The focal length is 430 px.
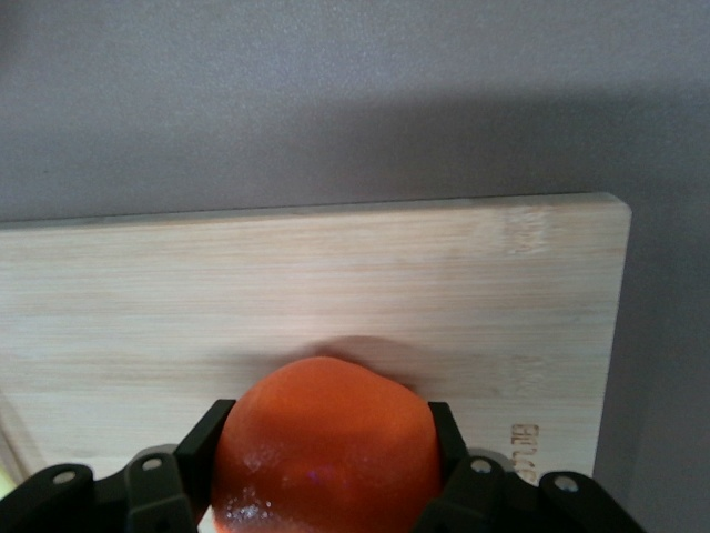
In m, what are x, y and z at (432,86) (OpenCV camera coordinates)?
(0.024, -0.060, 0.138)

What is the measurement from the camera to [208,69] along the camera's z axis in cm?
14.4

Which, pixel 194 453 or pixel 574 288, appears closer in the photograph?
pixel 194 453

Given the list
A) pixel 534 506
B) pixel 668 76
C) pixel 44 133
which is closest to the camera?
pixel 534 506

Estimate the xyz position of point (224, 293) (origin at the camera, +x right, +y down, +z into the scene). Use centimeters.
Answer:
(-4.9, 0.8, 15.8)

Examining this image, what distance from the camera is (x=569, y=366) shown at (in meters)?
0.152

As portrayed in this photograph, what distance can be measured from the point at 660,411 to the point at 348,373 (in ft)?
0.435

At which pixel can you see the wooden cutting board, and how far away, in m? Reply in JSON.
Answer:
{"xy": [277, 289], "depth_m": 0.155}

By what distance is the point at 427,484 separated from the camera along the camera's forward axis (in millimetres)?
114

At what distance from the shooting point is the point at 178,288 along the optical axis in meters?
0.159

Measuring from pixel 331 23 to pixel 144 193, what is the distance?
9.2 centimetres

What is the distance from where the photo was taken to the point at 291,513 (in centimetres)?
10.5

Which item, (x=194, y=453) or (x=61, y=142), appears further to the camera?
(x=61, y=142)

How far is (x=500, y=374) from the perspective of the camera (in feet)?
0.514

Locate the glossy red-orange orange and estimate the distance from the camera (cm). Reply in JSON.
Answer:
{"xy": [325, 445], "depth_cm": 11.0}

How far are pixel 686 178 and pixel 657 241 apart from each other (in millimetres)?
22

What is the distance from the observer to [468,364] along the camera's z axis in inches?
6.16

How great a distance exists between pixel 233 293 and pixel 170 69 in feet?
0.263

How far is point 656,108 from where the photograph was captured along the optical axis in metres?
0.133
